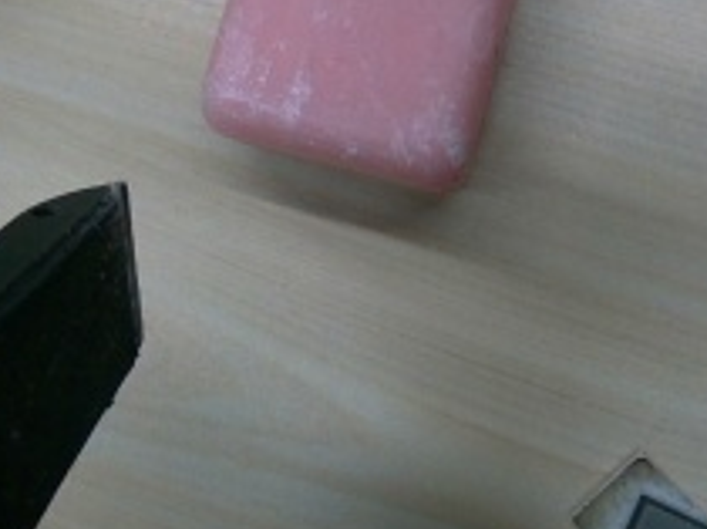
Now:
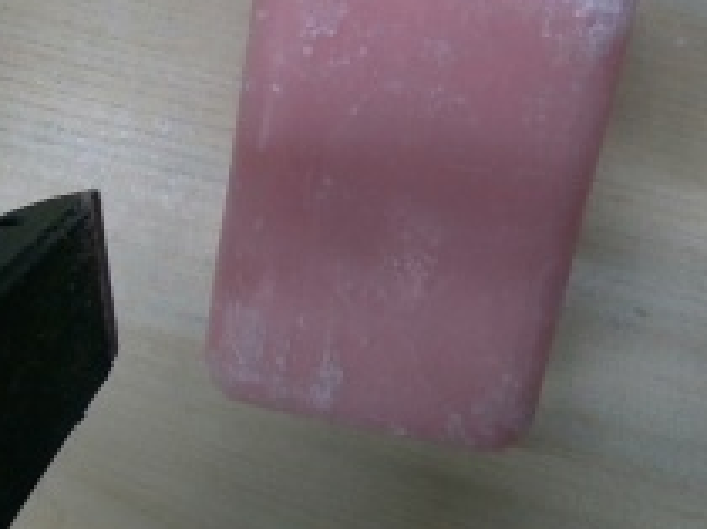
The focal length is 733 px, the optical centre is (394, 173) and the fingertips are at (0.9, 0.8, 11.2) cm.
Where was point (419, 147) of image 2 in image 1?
out of view
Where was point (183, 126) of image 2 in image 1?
out of view
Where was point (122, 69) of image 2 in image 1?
out of view
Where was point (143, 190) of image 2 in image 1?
[173, 16]
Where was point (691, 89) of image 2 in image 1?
out of view
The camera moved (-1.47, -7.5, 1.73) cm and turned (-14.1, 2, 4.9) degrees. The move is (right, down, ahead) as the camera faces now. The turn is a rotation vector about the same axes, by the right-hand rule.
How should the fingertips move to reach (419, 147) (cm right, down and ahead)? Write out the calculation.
Match in image 1: out of view, so can't triangulate
Depth by eye: about 10.0 cm
Right of the camera = (x - centre x) * depth / focal length = (419 - 394) * 10.0 / 733 = 0.3 cm
Down from the camera = (y - centre y) * depth / focal length = (147 - 173) * 10.0 / 733 = -0.4 cm
From the fingertips = (right, down, depth) - fingertips = (0.3, -0.4, 10.0) - (0.9, 0.8, 11.2) = (-0.6, -1.2, -1.2) cm
Would the fingertips close on that exact spot? maybe
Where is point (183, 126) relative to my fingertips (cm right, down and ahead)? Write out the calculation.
Match in image 1: out of view, so can't triangulate
Depth by eye: about 13.4 cm
Right of the camera = (x - centre x) * depth / focal length = (183 - 394) * 13.4 / 733 = -3.9 cm
Down from the camera = (y - centre y) * depth / focal length = (126 - 173) * 13.4 / 733 = -0.9 cm
From the fingertips = (right, down, depth) - fingertips = (-3.9, -0.9, 13.4) - (0.9, 0.8, 11.2) = (-4.8, -1.7, 2.2) cm
Would the fingertips close on that exact spot? no
